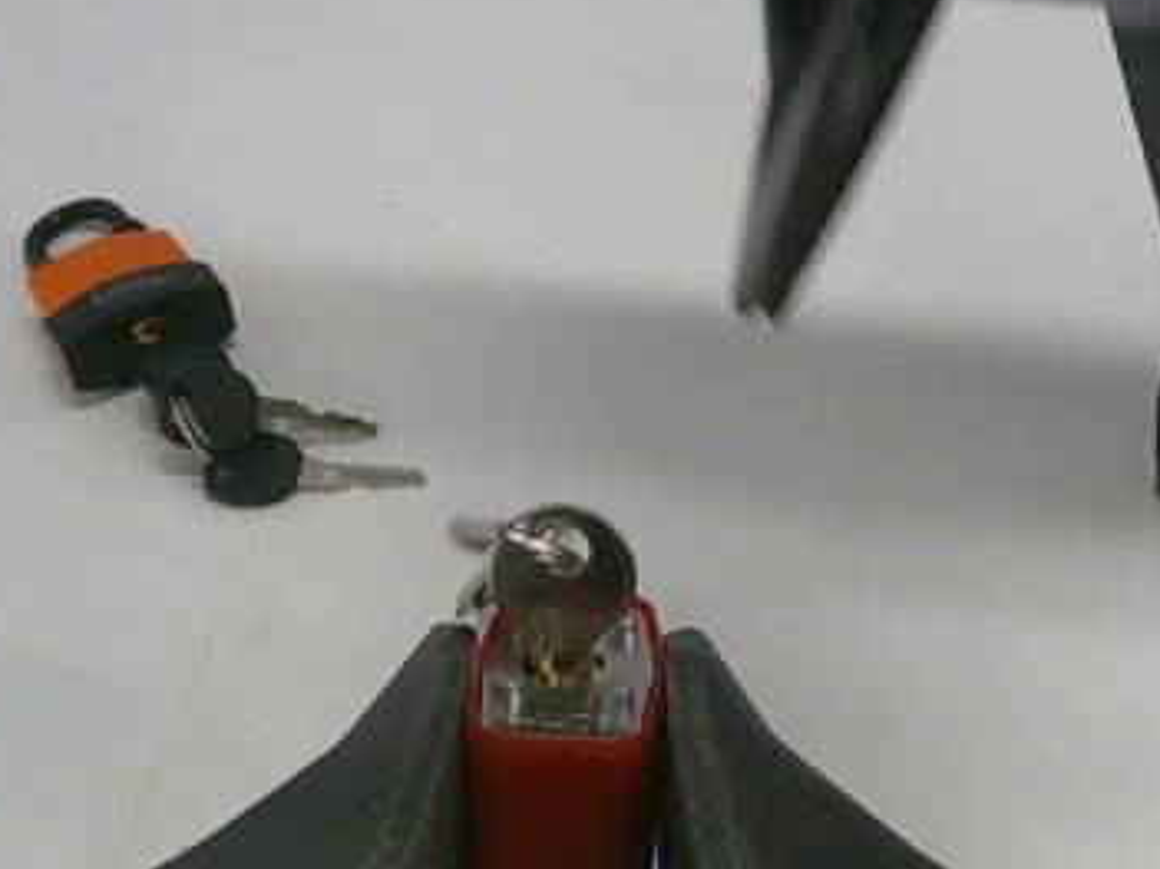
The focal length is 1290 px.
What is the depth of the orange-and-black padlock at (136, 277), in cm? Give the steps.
True span ≈ 4.0 cm
Edges: (45, 318), (187, 255)
Apparent span = √((187 − 45)² + (318 − 255)²) = 155 px
Distance = focal length × true span / apparent span = 1290 × 4.0 / 155 = 33.3 cm
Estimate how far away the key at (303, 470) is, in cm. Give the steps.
True span ≈ 5.2 cm
Edges: (206, 470), (418, 470)
Apparent span = 418 − 206 = 212 px
Distance = focal length × true span / apparent span = 1290 × 5.2 / 212 = 31.6 cm
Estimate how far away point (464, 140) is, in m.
0.426
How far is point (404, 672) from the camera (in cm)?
12.9
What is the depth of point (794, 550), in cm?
30.9
